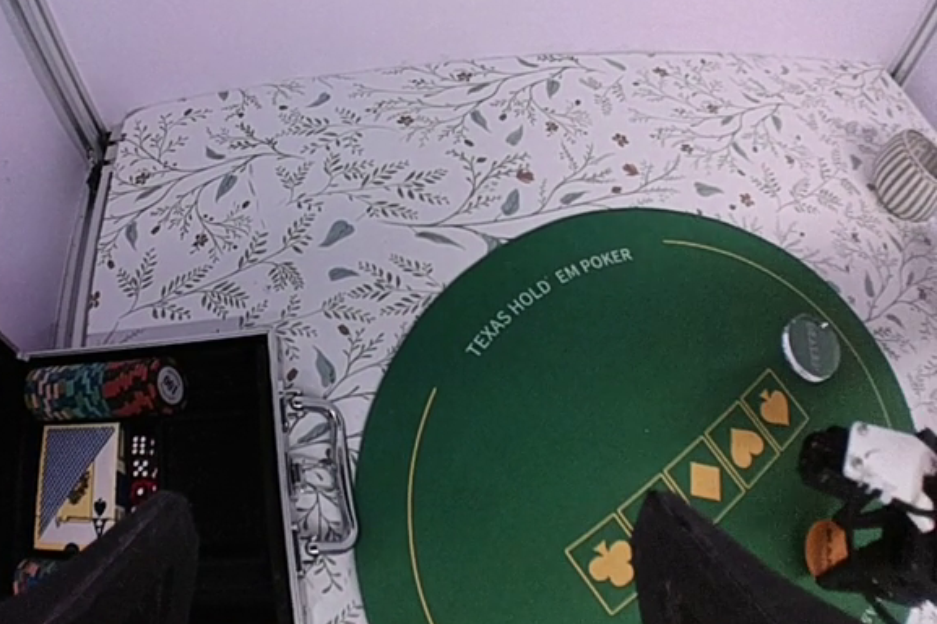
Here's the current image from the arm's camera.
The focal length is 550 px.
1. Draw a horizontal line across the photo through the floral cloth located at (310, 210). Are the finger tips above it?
No
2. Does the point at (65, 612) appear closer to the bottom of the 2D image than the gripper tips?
Yes
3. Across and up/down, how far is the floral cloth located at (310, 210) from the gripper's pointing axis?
Left 3.4in, then down 3.2in
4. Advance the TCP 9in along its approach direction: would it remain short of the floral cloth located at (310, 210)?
Yes
